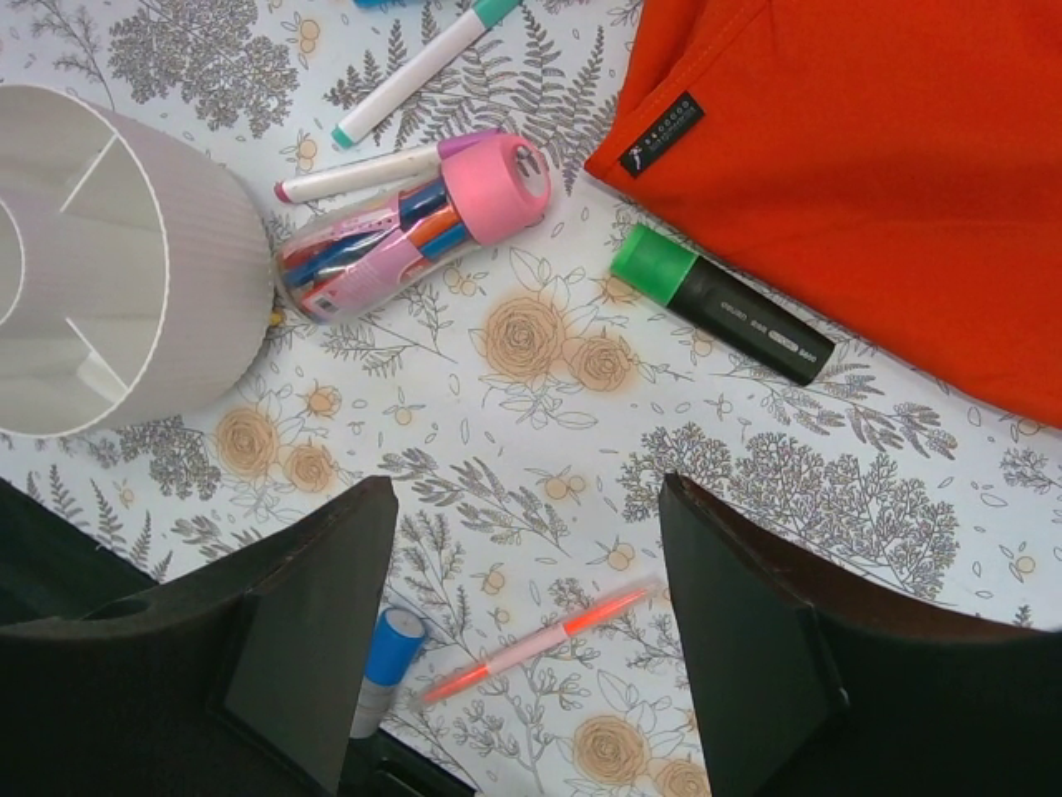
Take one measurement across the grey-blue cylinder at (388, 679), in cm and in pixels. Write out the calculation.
True size ≈ 7.1 cm
Endpoints: (375, 733), (406, 608)
Size in the image = √((406 − 375)² + (733 − 608)²) = 129 px
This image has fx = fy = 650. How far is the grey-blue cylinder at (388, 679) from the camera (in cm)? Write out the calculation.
Depth = focal length × true size ÷ size in the image = 650 × 7.1 ÷ 129 = 35.8 cm
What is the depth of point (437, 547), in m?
0.349
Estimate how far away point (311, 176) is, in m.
0.332
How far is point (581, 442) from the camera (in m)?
0.326
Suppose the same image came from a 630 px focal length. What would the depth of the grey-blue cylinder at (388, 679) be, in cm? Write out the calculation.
Depth = focal length × true size ÷ size in the image = 630 × 7.1 ÷ 129 = 34.7 cm
